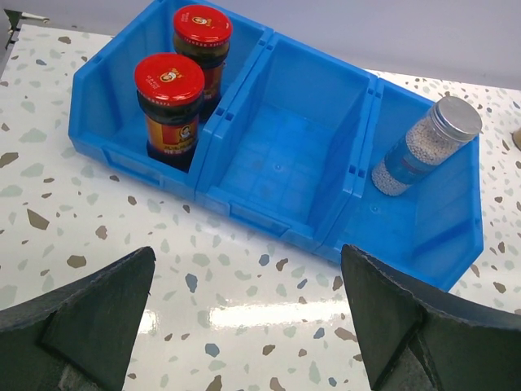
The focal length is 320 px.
Project the fingertip-to-blue three-part bin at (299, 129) vector onto the approach axis: how long is it (cm)? Digits only.
Answer:
32.6
Project the fingertip-to-silver-capped jar at (451, 124) vector onto the approach axis: how long is it (cm)? Digits only.
Answer:
21.0
Project the fingertip-to-red-capped jar at (168, 79) vector onto the approach axis: how long is it (cm)? Digits only.
Answer:
20.6
Determine the left-right offset of the blue three-part bin from the fingertips. Answer in cm. Digits only. Positive means right.
Answer:
6.2
